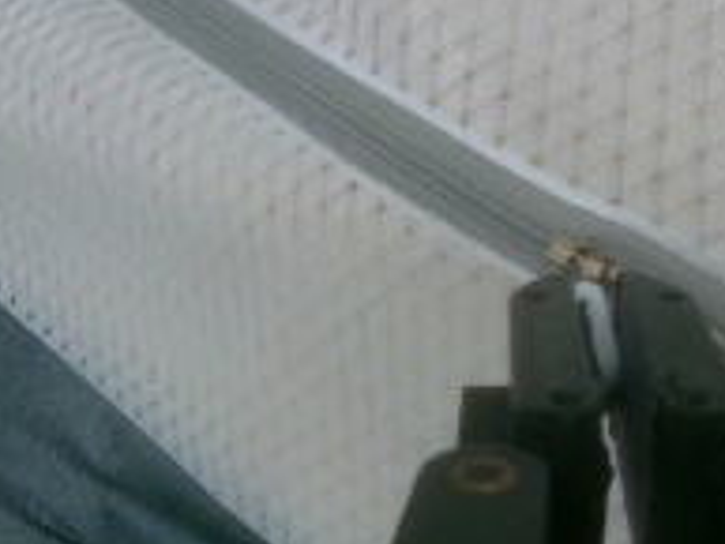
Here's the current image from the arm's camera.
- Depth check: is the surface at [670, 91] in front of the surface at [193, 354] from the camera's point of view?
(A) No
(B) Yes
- B
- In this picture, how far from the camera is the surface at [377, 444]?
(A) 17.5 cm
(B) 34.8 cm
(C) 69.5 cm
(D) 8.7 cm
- A
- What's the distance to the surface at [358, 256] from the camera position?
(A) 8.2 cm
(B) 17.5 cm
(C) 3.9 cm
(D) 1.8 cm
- B
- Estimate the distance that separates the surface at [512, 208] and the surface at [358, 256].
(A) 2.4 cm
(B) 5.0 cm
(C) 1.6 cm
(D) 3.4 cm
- D
